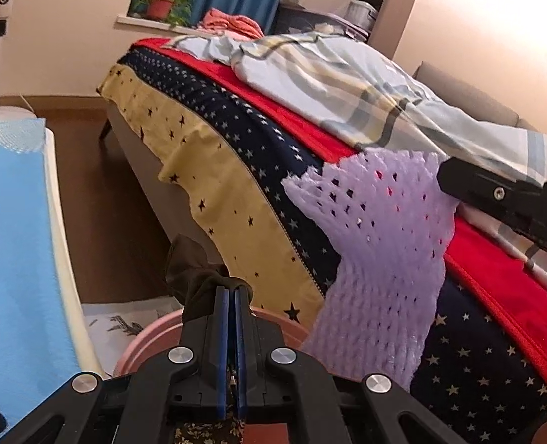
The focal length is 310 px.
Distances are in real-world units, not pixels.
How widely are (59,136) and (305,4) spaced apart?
6.475ft

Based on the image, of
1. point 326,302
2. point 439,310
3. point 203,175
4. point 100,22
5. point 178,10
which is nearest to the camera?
point 326,302

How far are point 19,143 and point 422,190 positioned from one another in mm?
488

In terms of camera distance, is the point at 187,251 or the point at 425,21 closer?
the point at 187,251

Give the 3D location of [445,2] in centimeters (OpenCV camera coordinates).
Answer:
(162.0, -190.8, 189.2)

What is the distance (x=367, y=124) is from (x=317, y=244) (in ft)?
0.766

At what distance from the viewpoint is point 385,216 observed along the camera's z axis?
0.158 m

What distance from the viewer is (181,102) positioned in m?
0.538

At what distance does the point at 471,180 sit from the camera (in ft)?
0.403

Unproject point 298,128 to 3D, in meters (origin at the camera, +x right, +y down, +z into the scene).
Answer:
(0.035, -0.123, 0.393)

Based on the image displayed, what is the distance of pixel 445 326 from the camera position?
230 millimetres

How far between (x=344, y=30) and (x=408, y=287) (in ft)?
7.755

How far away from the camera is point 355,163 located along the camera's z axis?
0.536ft

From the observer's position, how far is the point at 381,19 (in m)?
2.024

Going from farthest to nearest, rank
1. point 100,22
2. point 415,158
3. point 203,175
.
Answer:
point 100,22
point 203,175
point 415,158

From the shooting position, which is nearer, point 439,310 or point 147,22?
point 439,310

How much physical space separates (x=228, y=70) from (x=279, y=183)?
1.241 feet

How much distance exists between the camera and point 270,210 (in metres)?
0.371

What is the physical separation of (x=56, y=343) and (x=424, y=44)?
2977 mm

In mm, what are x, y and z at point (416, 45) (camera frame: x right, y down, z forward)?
(1324, -1543, 2196)

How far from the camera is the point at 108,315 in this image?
0.515 meters

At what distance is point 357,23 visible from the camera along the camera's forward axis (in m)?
2.105

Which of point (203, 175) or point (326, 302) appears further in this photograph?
point (203, 175)
